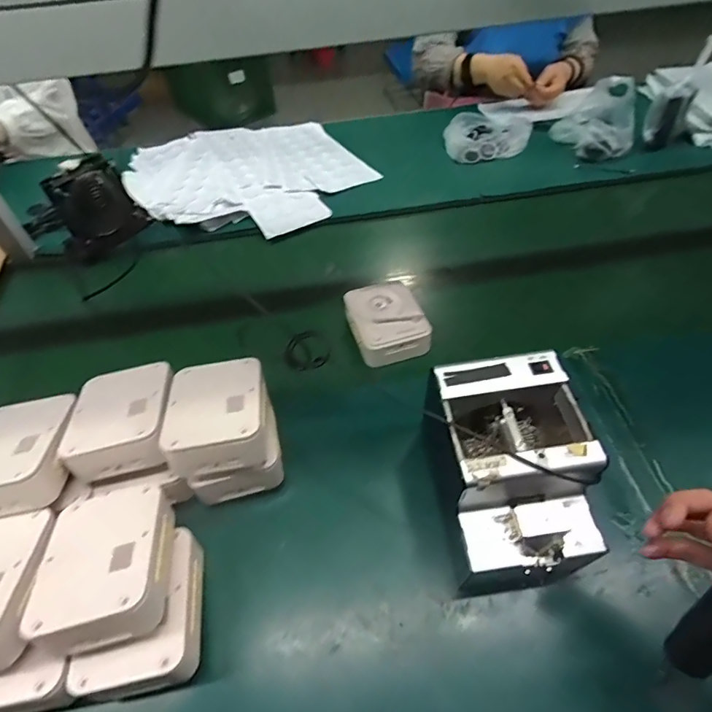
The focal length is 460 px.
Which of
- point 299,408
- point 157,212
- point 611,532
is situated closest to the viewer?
point 611,532

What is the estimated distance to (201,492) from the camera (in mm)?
498

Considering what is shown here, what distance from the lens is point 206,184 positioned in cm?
92.9

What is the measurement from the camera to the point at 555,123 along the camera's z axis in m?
1.022

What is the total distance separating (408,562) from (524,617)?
4.82 inches

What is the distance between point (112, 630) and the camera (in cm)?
37.5

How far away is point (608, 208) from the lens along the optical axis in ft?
3.208

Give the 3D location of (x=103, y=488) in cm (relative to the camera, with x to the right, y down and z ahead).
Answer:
(-26.4, 13.9, 47.8)

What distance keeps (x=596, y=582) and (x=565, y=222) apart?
810 mm

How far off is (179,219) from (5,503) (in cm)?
59.2

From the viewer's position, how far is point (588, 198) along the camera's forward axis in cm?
95.2

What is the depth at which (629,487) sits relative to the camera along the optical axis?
514 mm

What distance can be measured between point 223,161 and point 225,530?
0.818 m

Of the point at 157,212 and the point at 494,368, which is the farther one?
the point at 157,212

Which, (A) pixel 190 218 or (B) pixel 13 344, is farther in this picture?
(A) pixel 190 218

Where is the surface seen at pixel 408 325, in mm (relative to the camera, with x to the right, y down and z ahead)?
(73, -42, 634)

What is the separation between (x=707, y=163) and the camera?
0.920 meters

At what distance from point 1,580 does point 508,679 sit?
18.19 inches

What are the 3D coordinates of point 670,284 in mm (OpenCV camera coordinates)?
(599, -137, 870)

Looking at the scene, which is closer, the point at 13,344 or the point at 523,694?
the point at 523,694

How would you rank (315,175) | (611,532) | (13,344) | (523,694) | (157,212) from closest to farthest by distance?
(523,694)
(611,532)
(13,344)
(157,212)
(315,175)

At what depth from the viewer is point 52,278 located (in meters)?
0.819

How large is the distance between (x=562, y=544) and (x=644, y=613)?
143mm
